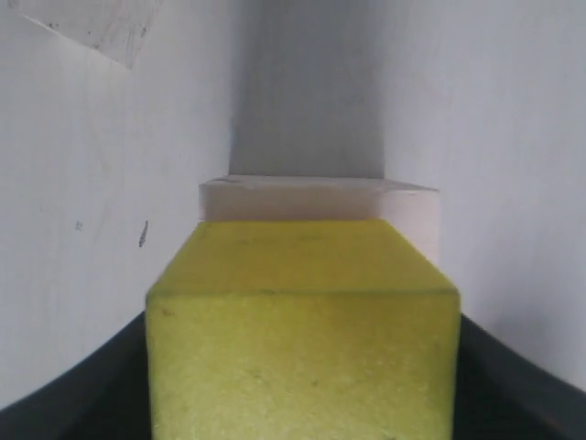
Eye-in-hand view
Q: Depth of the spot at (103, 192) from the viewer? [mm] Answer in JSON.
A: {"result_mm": 228}
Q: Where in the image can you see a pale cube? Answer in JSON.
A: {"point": [320, 196]}
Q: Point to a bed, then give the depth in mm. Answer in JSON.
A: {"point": null, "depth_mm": null}
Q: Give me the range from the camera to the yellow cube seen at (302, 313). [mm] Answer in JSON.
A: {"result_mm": 82}
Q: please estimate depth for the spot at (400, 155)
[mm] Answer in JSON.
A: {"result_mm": 229}
